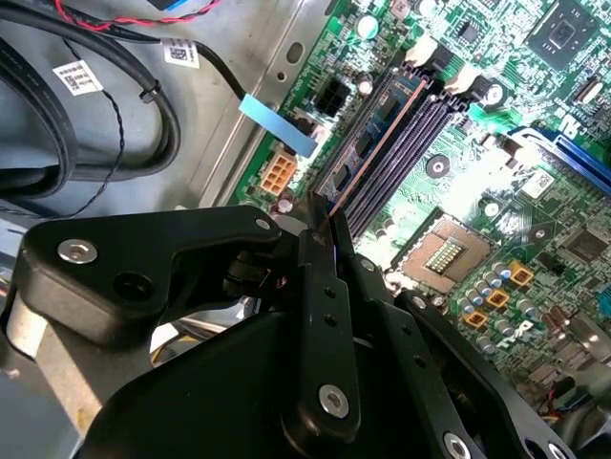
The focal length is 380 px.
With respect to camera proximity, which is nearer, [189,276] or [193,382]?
[193,382]

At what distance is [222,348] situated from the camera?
0.073 m

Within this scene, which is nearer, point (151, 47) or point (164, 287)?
point (164, 287)

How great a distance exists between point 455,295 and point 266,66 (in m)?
0.166

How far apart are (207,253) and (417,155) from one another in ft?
0.393

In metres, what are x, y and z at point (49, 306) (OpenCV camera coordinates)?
(-0.045, 0.014, 0.065)

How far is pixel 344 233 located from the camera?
0.460ft

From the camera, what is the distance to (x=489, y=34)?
157 millimetres

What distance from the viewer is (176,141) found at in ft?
0.600

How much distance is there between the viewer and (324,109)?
6.29 inches

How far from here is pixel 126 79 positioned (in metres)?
0.173

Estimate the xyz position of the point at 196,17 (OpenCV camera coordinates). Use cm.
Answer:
(-4.7, -9.1, 16.2)

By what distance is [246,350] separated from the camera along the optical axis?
0.245ft

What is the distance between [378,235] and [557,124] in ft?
0.326

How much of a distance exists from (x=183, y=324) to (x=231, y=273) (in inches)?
5.54

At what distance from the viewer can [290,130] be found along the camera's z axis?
0.509 ft

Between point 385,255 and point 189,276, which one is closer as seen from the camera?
point 189,276

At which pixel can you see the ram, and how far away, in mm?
(374,145), 174 mm
